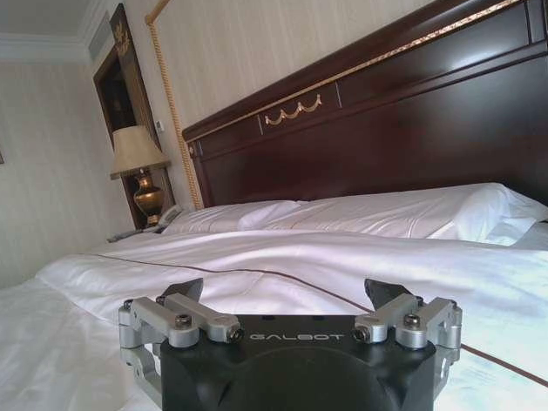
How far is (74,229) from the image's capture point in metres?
3.25

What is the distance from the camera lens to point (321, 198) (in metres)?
1.47

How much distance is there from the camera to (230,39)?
5.629ft

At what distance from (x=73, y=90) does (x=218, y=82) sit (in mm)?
2252

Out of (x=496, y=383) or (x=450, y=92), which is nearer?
(x=496, y=383)

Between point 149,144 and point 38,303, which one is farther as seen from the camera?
point 149,144

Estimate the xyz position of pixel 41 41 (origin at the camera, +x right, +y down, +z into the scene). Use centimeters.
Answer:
(-218.7, -154.6, 315.9)

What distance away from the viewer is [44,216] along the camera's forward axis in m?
3.10

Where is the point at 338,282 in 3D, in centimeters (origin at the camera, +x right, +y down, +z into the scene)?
(8.6, 10.2, 45.4)

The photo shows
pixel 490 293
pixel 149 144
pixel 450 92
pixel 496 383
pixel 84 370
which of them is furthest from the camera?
pixel 149 144

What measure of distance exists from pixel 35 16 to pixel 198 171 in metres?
2.17

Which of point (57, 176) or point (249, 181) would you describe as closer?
point (249, 181)

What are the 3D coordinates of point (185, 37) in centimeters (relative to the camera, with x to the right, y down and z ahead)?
(-52.5, -99.8, 200.5)

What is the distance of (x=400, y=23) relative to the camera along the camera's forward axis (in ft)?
3.36

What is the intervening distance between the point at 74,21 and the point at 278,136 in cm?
272.5

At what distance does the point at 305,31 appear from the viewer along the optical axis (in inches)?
53.76

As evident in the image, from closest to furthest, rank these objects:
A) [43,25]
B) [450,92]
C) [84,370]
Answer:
[84,370], [450,92], [43,25]

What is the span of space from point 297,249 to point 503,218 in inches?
20.86

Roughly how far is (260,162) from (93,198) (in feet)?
7.92

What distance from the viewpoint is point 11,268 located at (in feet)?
9.59

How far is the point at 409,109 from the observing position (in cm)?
108.7

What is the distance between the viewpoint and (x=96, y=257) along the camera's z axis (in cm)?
113.9

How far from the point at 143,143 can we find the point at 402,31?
6.135ft
